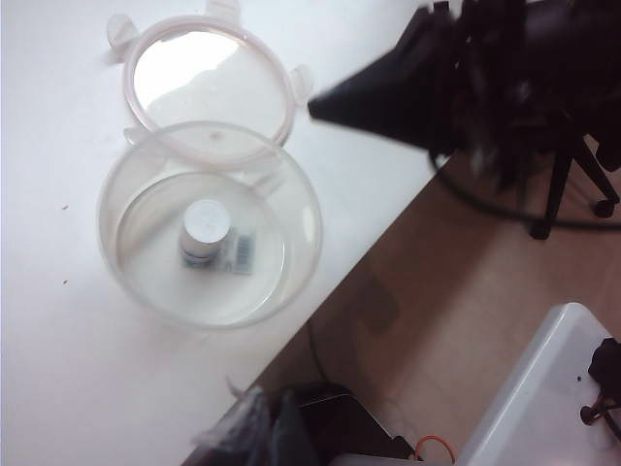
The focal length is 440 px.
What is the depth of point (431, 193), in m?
1.487
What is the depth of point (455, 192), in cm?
151.5
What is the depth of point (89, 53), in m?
0.384
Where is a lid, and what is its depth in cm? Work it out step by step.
Location: (195, 68)
Edges: (121, 58), (310, 77)
Span in pixels = √((310 − 121)² + (77 − 58)²) = 190 px
True span ≈ 18.2 cm
Depth = focal length × true span ÷ span in pixels = 440 × 18.2 ÷ 190 = 42.1 cm
